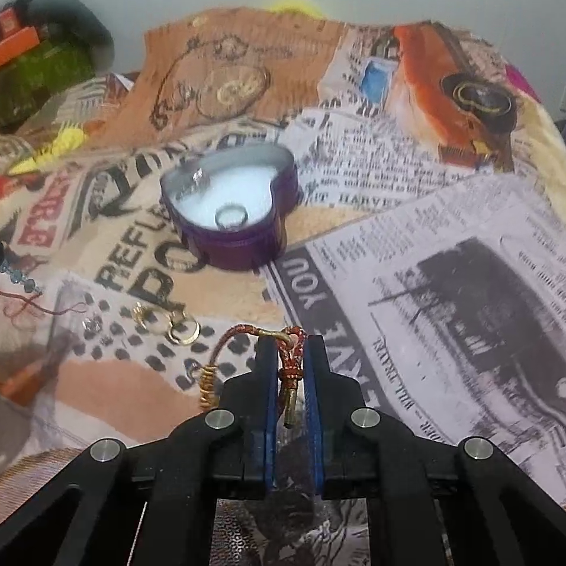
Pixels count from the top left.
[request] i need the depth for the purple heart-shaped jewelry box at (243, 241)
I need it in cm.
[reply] 22.0cm
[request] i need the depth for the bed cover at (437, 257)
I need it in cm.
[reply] 21.8cm
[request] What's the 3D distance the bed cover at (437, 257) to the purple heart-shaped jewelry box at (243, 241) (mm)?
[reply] 122mm
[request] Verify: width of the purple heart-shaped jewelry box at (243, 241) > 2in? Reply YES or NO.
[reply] YES
